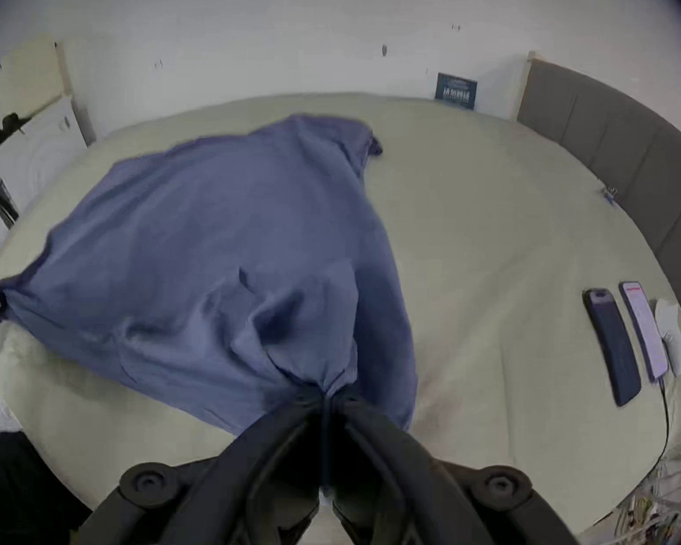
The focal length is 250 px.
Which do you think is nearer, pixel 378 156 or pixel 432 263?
pixel 432 263

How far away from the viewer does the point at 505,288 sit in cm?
21.9

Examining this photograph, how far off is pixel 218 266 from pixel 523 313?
302mm

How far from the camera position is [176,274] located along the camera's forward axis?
0.215m

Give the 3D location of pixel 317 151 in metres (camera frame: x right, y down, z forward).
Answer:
(-0.030, -0.163, 0.310)

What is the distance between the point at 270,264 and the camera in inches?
8.69

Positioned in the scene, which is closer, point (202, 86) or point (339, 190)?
point (339, 190)

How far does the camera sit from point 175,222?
26.0cm

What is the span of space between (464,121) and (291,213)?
2.117 ft

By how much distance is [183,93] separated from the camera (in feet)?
2.568

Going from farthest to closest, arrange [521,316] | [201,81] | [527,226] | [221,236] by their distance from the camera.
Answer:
[201,81] → [527,226] → [221,236] → [521,316]

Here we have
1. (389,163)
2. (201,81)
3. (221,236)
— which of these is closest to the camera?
(221,236)

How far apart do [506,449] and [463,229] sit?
0.232 meters

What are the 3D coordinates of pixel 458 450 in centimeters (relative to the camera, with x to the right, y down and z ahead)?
(8.6, 12.6, 13.5)

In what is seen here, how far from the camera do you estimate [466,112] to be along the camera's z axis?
2.225 ft

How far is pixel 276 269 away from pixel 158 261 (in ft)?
0.465

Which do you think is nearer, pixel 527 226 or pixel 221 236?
pixel 221 236

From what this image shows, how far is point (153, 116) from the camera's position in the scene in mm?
835

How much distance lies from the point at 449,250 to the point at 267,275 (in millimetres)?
186

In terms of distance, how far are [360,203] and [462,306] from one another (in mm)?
143

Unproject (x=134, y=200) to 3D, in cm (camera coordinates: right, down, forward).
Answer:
(-32.1, -11.4, 29.0)

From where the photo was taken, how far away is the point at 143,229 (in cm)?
25.4

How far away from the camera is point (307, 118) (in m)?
0.376
